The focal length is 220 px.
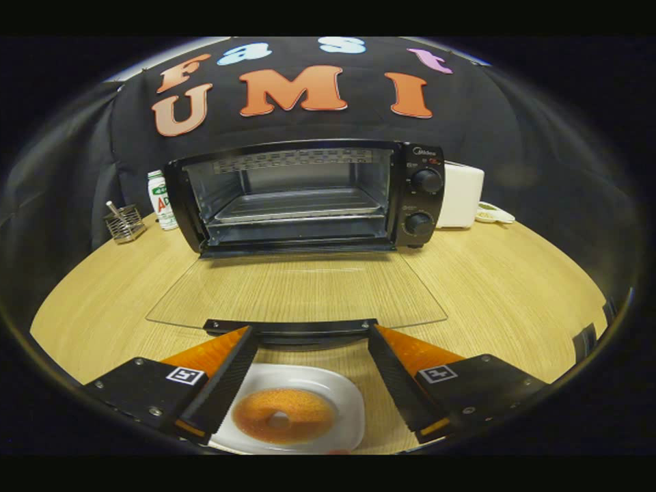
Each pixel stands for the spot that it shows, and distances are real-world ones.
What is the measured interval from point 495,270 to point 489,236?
0.172 meters

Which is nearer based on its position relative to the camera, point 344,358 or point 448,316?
point 344,358

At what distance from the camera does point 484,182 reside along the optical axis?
2.343 feet

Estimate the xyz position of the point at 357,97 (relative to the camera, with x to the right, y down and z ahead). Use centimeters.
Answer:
(10.9, -56.0, 56.8)

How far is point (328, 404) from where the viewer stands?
124 mm

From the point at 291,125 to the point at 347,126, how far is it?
18.3 cm

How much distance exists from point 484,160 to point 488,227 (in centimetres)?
44.5

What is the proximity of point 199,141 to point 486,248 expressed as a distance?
944mm

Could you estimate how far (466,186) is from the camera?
356 millimetres

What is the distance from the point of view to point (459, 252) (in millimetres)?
353

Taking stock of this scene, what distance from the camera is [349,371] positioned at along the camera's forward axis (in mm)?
167

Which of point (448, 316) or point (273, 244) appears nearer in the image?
point (448, 316)

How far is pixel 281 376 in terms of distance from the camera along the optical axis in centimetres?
14.8

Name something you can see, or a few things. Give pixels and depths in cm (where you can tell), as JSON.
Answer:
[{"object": "white appliance", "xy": [461, 195], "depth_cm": 37.2}, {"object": "donut", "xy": [283, 415], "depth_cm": 11.5}, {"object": "white plate", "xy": [349, 404]}, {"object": "wire holder", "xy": [125, 223]}, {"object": "toaster oven door", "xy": [298, 290], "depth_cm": 27.5}, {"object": "small bottle", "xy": [162, 199], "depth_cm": 42.8}]

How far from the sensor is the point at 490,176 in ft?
2.291

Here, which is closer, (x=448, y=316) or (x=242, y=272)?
(x=448, y=316)

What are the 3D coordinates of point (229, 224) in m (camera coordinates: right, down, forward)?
(-0.139, -0.036, 0.295)

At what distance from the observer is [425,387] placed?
0.067m
